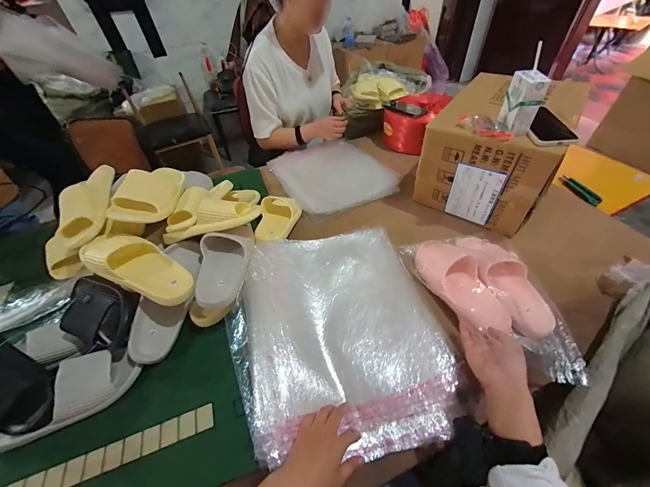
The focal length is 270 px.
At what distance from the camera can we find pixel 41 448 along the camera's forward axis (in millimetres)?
470

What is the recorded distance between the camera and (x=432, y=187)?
74.4 cm

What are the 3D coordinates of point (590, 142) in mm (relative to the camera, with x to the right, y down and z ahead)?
(1761, -673, 1817)

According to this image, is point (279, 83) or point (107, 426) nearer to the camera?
point (107, 426)

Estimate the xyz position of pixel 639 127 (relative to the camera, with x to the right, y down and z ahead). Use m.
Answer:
(1.769, -0.652, 1.539)

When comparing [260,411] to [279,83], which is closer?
[260,411]

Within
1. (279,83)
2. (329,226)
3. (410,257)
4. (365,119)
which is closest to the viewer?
(410,257)

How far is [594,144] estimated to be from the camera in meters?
1.793

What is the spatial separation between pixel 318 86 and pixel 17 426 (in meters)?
1.150

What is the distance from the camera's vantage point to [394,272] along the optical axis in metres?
0.613

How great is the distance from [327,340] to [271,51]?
895 mm

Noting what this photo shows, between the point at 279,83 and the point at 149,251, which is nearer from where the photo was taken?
the point at 149,251

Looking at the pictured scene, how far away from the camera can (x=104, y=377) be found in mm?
505

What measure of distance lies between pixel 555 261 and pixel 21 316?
1.248 meters

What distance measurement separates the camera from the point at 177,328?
1.864 feet

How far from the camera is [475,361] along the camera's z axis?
42.8 centimetres

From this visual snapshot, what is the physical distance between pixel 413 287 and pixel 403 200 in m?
0.320

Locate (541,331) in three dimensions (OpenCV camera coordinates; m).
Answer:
(0.417, 0.169, 0.527)

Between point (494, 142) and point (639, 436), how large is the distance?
0.643 meters

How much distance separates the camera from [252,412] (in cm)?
45.7

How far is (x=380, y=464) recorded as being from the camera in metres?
0.447

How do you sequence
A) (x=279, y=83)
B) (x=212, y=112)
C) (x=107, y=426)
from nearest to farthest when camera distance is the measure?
1. (x=107, y=426)
2. (x=279, y=83)
3. (x=212, y=112)

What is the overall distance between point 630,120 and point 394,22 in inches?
64.45
